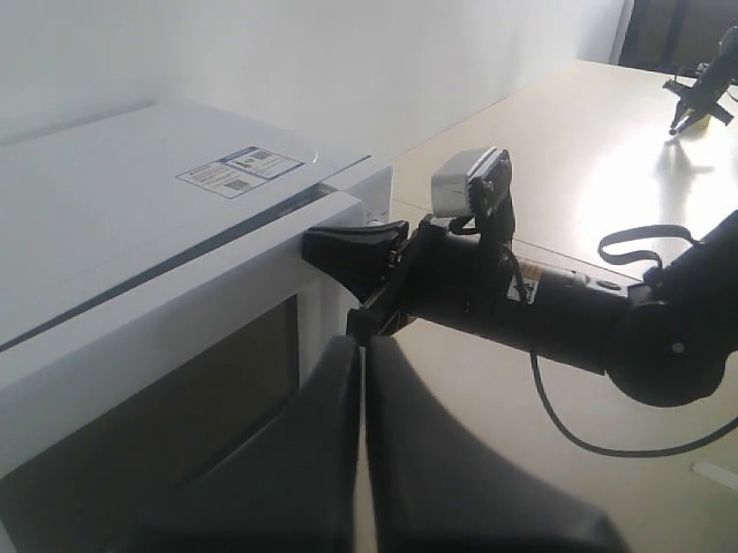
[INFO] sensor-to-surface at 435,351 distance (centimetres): 67.4
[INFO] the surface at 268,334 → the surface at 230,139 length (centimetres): 22.0
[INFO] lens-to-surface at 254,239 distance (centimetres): 38.9
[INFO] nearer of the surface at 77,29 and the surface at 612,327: surface at 612,327
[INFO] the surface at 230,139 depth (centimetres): 55.0
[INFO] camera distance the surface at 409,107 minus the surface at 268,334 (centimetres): 69.8
